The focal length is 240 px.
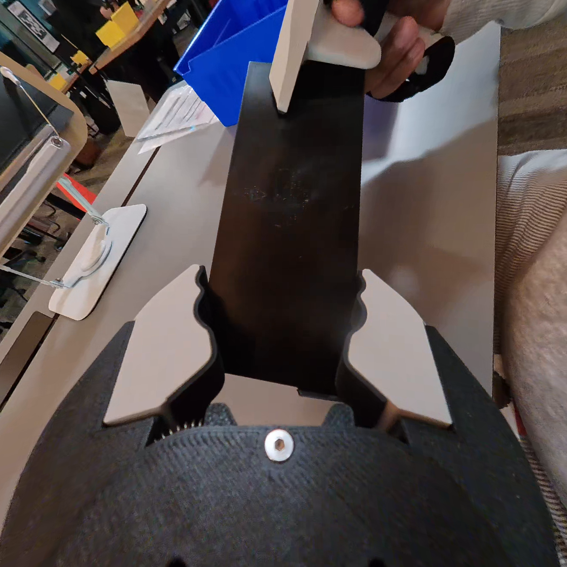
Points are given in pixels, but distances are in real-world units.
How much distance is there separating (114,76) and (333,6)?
114.05 inches

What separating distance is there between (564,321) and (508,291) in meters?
0.043

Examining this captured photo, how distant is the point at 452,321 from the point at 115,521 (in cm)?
18.7

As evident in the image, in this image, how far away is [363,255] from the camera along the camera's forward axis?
0.209 metres

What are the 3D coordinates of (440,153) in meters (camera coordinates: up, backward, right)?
(0.119, -0.218, 0.143)

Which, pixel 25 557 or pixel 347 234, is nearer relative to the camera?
pixel 25 557

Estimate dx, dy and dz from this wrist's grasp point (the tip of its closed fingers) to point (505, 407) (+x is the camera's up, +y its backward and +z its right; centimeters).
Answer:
(-10.2, -3.5, 16.8)

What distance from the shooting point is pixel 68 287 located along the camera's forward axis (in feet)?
1.394

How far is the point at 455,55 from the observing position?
0.844ft

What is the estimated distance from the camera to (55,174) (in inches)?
12.45

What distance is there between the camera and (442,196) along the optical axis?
7.86 inches

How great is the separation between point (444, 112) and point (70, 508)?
345 millimetres

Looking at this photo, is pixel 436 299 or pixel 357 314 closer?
pixel 357 314

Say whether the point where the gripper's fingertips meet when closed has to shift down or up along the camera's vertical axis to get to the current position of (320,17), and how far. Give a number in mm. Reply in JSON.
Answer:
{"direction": "up", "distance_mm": 145}

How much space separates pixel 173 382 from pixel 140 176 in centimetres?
59.6

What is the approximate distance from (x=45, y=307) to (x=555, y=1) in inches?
29.61

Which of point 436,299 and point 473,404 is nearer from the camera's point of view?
point 473,404

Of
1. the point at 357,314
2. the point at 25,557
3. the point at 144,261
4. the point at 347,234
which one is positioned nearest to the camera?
the point at 25,557

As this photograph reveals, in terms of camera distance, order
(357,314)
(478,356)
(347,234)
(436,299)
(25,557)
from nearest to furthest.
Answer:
(25,557)
(357,314)
(347,234)
(478,356)
(436,299)

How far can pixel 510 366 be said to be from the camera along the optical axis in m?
0.171

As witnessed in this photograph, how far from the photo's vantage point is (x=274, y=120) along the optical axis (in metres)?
0.137

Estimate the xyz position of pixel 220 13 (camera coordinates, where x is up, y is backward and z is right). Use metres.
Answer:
(0.457, -0.403, -0.106)

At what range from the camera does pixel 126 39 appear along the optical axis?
1678 millimetres

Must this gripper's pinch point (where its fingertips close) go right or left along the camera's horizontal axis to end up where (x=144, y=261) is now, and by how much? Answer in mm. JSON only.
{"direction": "left", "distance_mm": 213}

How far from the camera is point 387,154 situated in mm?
244

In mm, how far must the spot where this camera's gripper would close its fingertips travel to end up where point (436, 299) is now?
116

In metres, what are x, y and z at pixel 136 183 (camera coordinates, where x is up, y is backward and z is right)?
(0.216, -0.513, -0.317)
